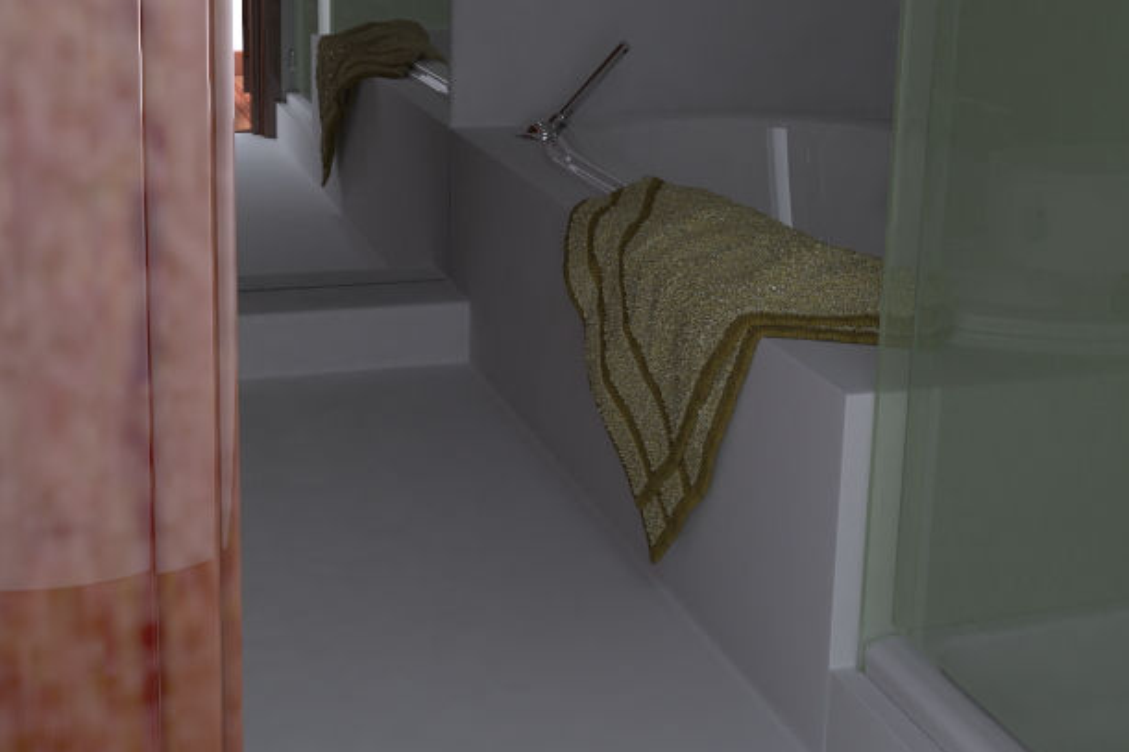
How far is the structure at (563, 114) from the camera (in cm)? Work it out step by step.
Edge pixels: (526, 139), (629, 45)
Actual size ≈ 28.2 cm
Apparent size = √((629 − 526)² + (139 − 45)²) = 139 px
Focal length ≈ 1640 px
Distance = focal length × actual size / apparent size = 1640 × 28.2 / 139 = 332.7 cm
